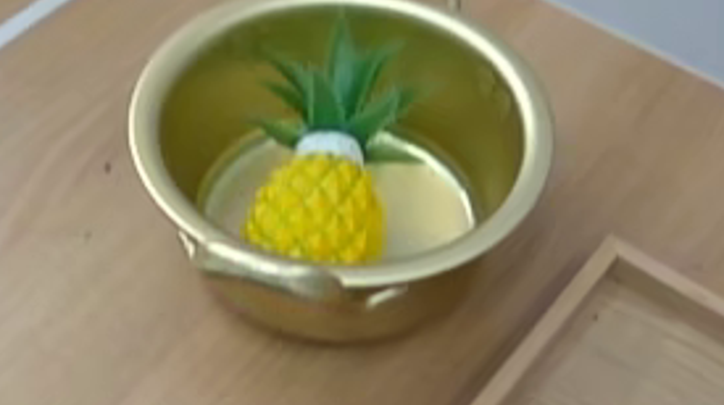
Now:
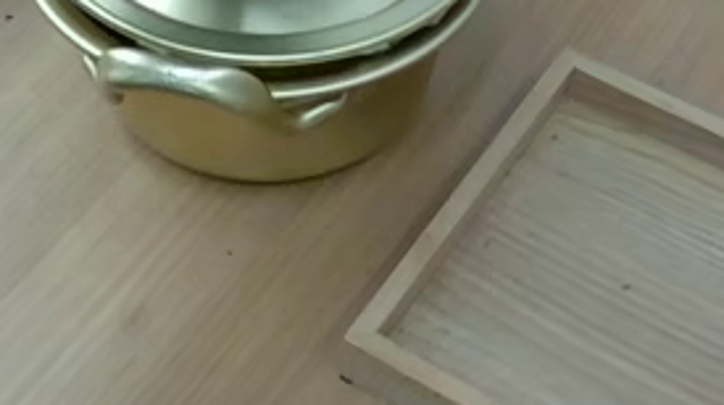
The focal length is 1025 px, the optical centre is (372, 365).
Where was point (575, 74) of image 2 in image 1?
[618, 261]
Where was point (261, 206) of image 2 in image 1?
[324, 363]
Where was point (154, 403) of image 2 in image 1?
out of view
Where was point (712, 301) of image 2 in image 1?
out of view
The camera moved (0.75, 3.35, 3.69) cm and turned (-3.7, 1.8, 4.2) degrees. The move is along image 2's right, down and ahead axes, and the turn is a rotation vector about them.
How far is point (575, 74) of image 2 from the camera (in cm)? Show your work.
In image 1: (618, 261)
Lens distortion: small
Corrected for the turn = (618, 261) rotated by (3.7, -1.8, -4.2) degrees = (576, 178)
Parallax in y = 178 - 74 = 104 px
Pixels from centre = 178 - 365 = -187 px
Depth = (focal length * move down - pixels from centre * move ahead) / parallax = (1025 * 3.35 - (-187) * 3.69) / 104 = (3433.75 - (-690.03)) / 104 = 4123.78 / 104 = 39.7 cm
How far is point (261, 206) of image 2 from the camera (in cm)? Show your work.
In image 1: (324, 363)
Lens distortion: small
Corrected for the turn = (324, 363) rotated by (3.7, -1.8, -4.2) degrees = (289, 301)
Parallax in y = 301 - 206 = 95 px
Pixels from centre = 301 - 365 = -64 px
Depth = (focal length * move down - pixels from centre * move ahead) / parallax = (1025 * 3.35 - (-64) * 3.69) / 95 = (3433.75 - (-236.16)) / 95 = 3669.91 / 95 = 38.6 cm
